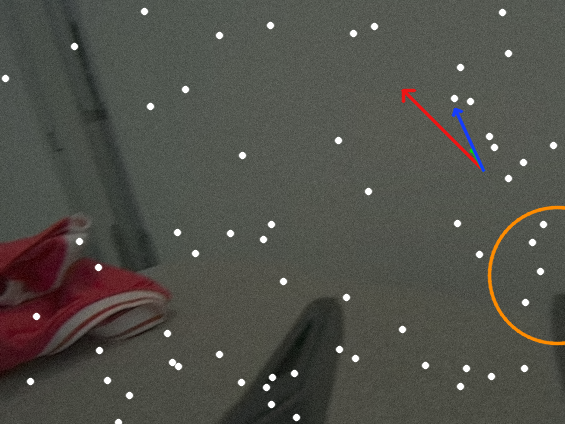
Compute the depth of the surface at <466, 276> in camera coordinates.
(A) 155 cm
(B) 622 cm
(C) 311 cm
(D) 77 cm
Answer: D
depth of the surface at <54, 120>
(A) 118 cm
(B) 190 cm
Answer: A
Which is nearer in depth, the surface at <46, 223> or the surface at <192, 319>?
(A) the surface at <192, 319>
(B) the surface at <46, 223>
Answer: A
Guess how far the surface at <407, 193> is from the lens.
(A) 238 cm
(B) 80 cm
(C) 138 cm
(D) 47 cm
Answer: B
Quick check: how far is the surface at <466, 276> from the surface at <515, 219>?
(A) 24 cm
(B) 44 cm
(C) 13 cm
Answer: C
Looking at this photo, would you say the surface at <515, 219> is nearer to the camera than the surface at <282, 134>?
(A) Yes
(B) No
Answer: A
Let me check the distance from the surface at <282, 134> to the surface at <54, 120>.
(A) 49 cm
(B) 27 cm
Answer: A
